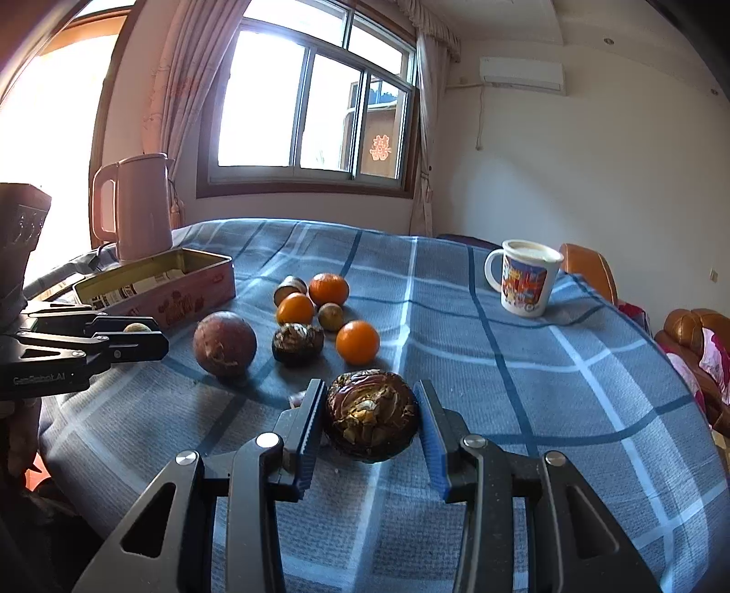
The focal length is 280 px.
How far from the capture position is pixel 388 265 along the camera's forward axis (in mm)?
459

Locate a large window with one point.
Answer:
[310,114]

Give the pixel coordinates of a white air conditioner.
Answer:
[523,73]

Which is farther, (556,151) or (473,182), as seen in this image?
(473,182)

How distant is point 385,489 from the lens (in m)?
0.127

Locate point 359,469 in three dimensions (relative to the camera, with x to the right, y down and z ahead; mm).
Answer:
(-5, 86, 138)

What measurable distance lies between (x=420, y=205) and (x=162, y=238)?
87.90 inches

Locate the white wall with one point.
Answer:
[593, 160]

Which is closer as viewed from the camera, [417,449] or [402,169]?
[417,449]

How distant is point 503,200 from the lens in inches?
82.28

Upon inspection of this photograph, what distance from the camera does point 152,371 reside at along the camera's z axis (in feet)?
0.575

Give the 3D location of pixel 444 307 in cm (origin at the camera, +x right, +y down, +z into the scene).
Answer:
(10.0, -0.9, 35.9)

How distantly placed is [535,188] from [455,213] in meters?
0.811

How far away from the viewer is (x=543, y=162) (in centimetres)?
174.0

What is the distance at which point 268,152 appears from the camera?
1.323m

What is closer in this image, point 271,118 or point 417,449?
point 417,449

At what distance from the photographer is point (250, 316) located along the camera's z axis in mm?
279

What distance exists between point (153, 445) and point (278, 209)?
1.502 meters

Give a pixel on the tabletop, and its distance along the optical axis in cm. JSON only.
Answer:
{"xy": [502, 365], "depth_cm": 24.7}

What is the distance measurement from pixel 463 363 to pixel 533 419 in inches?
3.42

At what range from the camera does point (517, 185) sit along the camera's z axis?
1.964 meters
